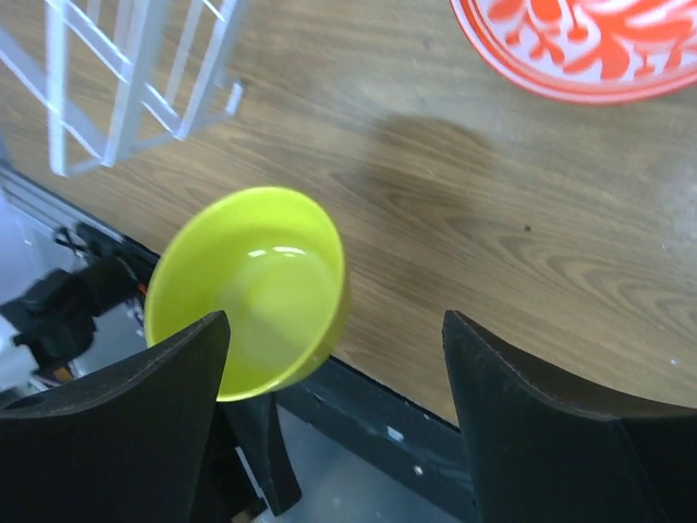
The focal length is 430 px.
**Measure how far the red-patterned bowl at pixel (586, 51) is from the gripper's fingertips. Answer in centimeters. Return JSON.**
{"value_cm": 13.6}

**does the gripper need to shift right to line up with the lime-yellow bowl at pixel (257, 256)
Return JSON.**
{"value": false}

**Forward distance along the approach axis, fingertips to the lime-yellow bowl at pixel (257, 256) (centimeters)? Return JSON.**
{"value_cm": 8.8}

